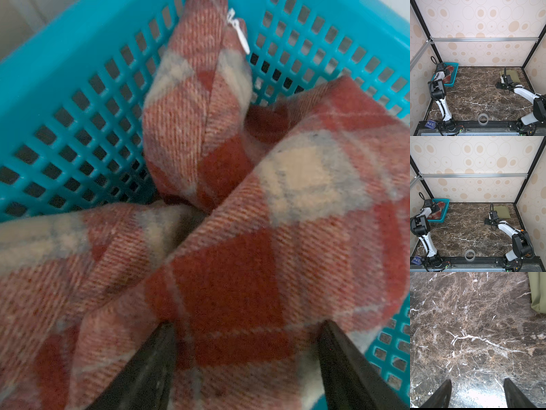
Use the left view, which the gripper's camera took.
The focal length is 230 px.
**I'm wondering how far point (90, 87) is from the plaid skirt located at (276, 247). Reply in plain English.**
Estimated: 0.111 m.

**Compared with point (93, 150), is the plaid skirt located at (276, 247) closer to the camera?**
Yes

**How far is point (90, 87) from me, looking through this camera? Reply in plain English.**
About 0.121 m.

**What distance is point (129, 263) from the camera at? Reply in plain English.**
I'd say 0.114 m.

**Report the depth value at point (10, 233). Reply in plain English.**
Its depth is about 0.115 m.

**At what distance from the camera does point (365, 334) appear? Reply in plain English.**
That's 0.085 m.

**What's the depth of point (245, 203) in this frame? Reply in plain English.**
Close to 0.090 m.

